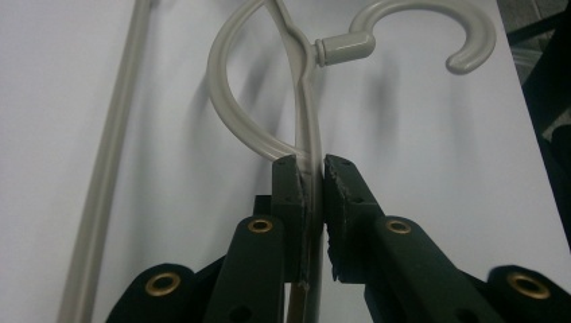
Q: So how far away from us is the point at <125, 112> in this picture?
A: The camera is separated from the point at <125, 112> by 0.175 meters.
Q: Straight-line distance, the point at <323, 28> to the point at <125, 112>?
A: A straight line from the point at <323, 28> to the point at <125, 112> would be 0.154 meters long.
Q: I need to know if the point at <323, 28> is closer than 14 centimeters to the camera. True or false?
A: False
